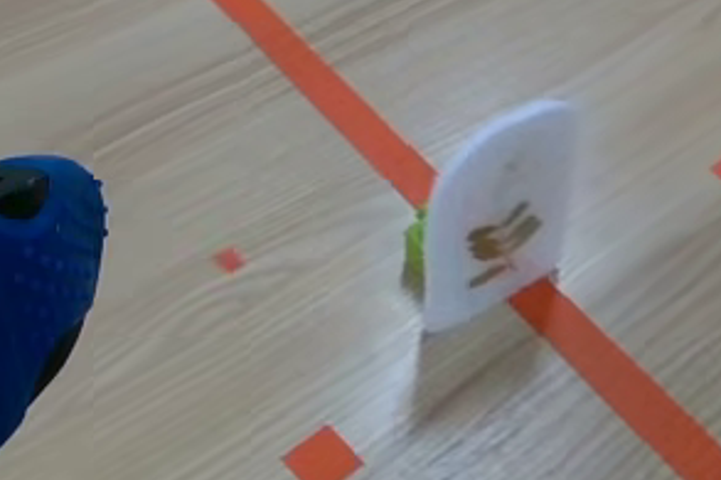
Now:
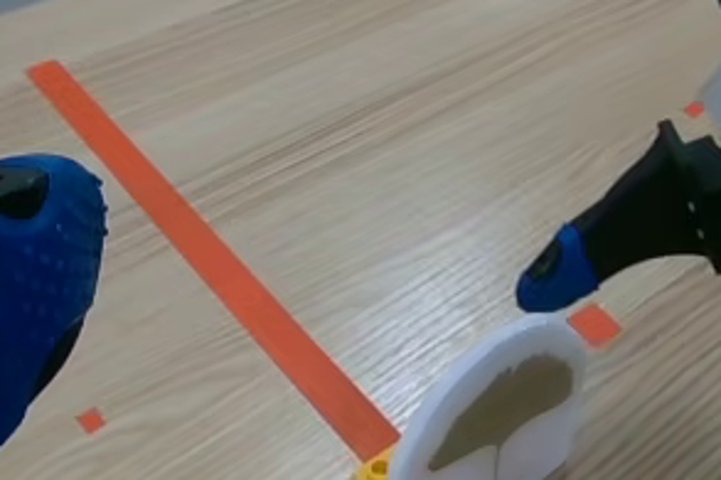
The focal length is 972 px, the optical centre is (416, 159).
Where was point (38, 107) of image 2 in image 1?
out of view
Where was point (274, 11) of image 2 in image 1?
out of view
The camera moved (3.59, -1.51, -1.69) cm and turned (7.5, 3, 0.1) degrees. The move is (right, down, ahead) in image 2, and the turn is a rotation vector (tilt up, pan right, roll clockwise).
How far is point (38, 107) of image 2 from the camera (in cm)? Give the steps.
Same point in image 1: out of view, so can't triangulate
Depth by eye ≈ 50.5 cm
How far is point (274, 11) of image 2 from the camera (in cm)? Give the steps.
Same point in image 1: out of view, so can't triangulate
Depth by eye ≈ 58.4 cm
